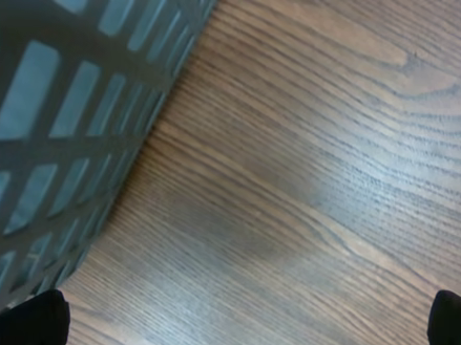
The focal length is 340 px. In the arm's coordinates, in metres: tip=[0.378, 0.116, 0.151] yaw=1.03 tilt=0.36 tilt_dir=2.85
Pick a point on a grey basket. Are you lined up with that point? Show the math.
Grey basket: pixel (17, 193)
Where the gripper would land: (263, 212)
Offset right in the picture ≈ -0.073 m
Offset up in the picture ≈ 0.031 m
Picture right, in the arm's axes = (cos(yaw), sin(yaw)) = (cos(1.03), sin(1.03)) = (0.515, 0.857)
Picture up, in the arm's axes = (-sin(yaw), cos(yaw)) = (-0.857, 0.515)
Move = offset right * picture right + offset up * picture up = -0.073 * (0.515, 0.857) + 0.031 * (-0.857, 0.515) = (-0.064, -0.047) m
Target = tip + move = (0.378, 0.116) + (-0.064, -0.047) = (0.314, 0.069) m
Length of the move = sqrt((-0.064)^2 + (-0.047)^2) = 0.079 m
Lined up (within 0.02 m)? 0.079 >= 0.02, so no
